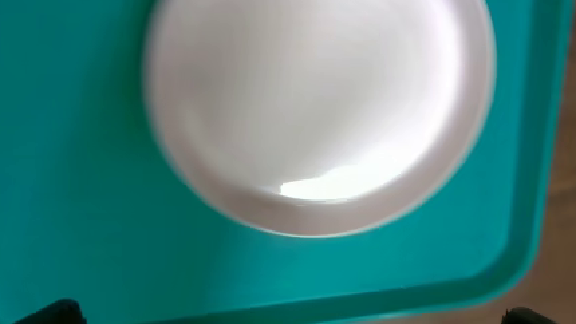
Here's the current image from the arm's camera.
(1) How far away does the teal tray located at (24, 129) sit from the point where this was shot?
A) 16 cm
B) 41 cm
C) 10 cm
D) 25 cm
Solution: D) 25 cm
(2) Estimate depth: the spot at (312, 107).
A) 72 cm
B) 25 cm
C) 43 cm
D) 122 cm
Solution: B) 25 cm
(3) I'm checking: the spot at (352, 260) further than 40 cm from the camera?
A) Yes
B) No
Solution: B) No
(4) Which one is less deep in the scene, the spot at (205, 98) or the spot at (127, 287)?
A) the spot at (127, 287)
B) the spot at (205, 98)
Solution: B) the spot at (205, 98)
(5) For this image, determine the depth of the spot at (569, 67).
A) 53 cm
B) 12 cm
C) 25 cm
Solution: C) 25 cm
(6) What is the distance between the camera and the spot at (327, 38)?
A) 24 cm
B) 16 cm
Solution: A) 24 cm
